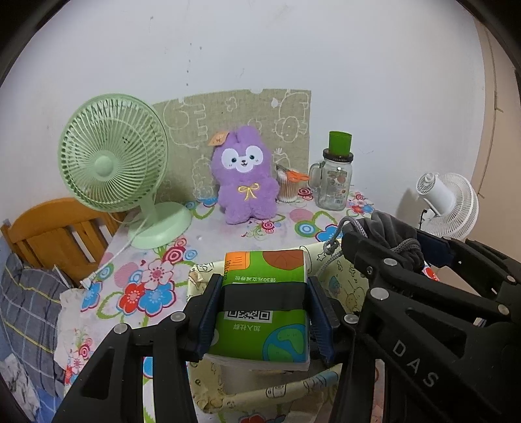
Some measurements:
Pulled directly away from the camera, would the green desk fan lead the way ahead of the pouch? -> yes
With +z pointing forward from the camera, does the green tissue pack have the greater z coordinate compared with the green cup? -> no
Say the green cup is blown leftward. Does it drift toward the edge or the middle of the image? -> the middle
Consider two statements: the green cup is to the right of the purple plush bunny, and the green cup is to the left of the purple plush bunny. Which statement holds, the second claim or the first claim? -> the first claim
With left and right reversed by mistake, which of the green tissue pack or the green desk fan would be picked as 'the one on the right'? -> the green desk fan
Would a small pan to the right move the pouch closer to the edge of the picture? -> no
